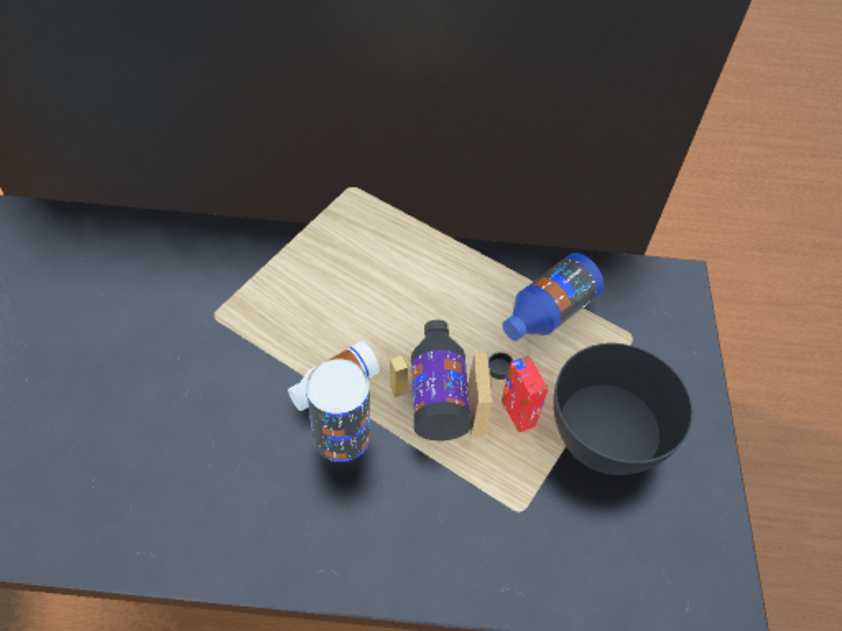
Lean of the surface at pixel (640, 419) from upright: 90 deg
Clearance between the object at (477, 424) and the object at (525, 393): 25 millimeters
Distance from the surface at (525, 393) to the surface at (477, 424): 71 millimeters
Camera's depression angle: 54 deg
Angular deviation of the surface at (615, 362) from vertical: 13 deg
